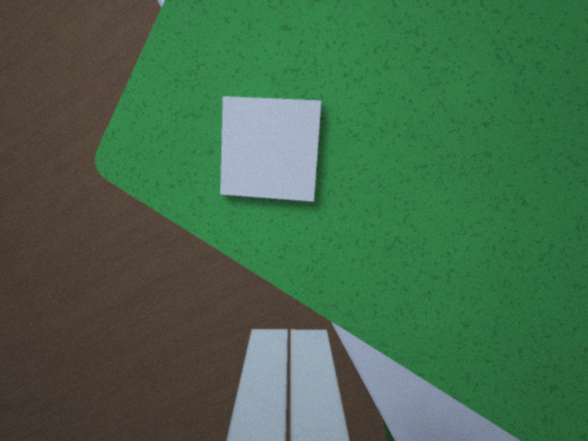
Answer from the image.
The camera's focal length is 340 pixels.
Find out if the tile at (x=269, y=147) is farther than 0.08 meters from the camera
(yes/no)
Yes.

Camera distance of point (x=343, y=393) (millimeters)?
About 1224 millimeters.

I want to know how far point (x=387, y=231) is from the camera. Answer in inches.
7.5 inches, roughly.

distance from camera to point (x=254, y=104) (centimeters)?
It's roughly 18.3 centimeters from the lens.

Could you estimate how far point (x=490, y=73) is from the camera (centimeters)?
Approximately 17.1 centimeters.

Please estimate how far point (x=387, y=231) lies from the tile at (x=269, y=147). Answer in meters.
0.080 meters or so.

